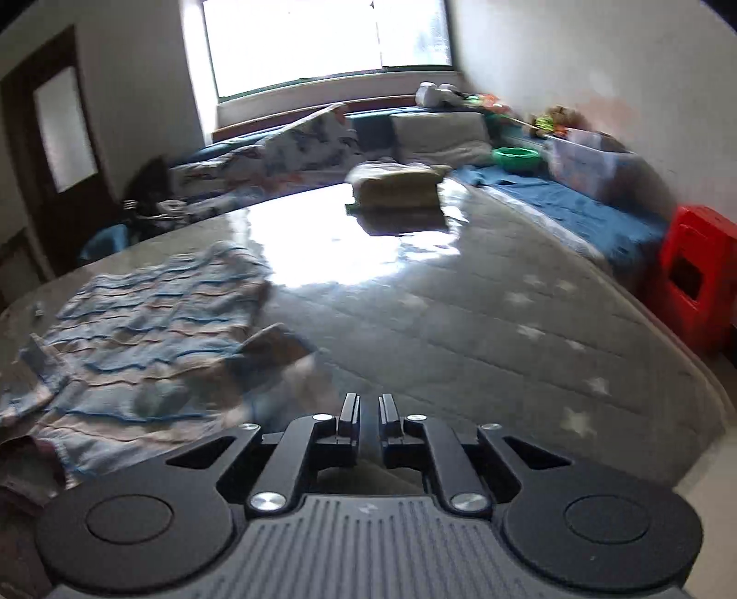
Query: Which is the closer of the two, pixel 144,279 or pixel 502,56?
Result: pixel 144,279
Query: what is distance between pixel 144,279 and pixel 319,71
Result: 2.685 m
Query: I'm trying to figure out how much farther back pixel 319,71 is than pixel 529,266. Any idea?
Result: 1.918 m
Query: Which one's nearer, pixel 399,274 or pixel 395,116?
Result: pixel 399,274
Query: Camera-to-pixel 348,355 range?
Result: 0.268 m
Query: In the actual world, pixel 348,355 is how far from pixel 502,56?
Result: 2.610 m
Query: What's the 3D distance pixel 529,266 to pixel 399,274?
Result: 0.143 m
